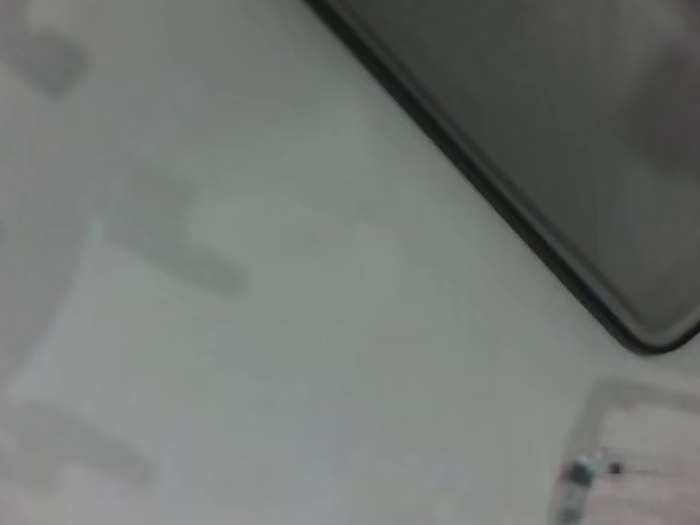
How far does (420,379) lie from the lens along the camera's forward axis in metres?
0.224

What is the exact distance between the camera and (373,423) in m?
0.223

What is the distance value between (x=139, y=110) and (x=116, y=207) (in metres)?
0.027

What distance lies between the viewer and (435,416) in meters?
0.222

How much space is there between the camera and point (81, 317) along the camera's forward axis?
0.788ft

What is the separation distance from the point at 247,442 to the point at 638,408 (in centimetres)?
9.4

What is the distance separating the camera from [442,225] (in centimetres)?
23.1

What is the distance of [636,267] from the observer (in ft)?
0.715

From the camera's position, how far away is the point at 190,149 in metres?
0.245

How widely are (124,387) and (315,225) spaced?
0.064 meters

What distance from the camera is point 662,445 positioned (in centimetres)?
21.4

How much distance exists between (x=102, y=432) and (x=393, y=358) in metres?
0.077

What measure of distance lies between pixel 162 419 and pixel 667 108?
0.145 m

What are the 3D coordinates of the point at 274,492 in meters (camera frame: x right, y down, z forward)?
(-0.018, 0.056, 0.223)

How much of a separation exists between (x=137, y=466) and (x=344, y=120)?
0.103 m

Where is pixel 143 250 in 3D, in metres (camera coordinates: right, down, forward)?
(-0.054, -0.003, 0.242)

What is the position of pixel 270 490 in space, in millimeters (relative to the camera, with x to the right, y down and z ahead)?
(-20, 56, 223)

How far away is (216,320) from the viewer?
0.770 feet
